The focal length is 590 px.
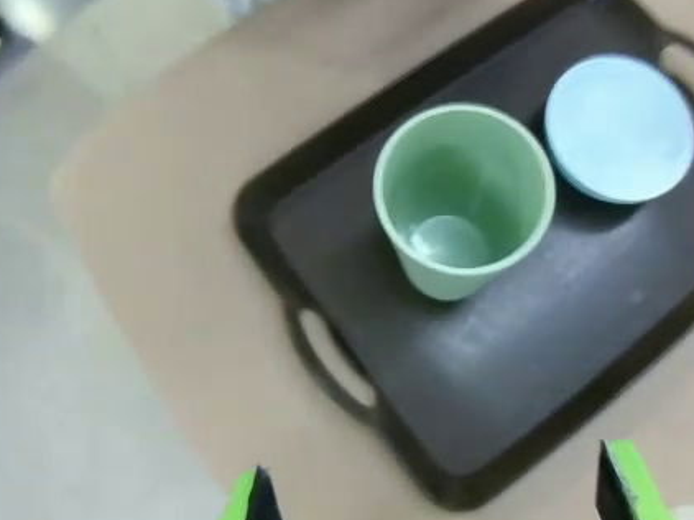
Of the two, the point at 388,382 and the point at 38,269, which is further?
the point at 38,269

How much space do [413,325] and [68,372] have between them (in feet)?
3.633

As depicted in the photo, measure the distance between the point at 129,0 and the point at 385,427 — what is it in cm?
144.4

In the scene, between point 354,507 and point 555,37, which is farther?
point 555,37

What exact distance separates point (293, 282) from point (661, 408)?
297 millimetres

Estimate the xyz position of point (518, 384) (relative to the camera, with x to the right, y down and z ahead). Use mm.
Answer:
(123, 90, 410)

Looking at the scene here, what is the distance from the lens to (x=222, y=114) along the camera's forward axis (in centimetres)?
46.9

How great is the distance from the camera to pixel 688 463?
390mm

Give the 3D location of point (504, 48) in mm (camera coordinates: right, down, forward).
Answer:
(127, -176, 458)

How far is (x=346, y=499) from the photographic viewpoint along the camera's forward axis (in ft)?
1.335

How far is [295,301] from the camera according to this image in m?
0.432

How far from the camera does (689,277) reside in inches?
16.16

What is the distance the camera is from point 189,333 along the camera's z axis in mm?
438

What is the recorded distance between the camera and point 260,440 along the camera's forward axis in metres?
0.420

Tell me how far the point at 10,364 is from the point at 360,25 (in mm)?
1226

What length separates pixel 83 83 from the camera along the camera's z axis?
4.584 ft

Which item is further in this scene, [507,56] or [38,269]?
[38,269]

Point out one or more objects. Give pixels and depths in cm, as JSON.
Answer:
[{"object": "green tumbler", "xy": [462, 201], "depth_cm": 40.6}, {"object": "blue bowl", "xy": [620, 127], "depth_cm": 40.0}]
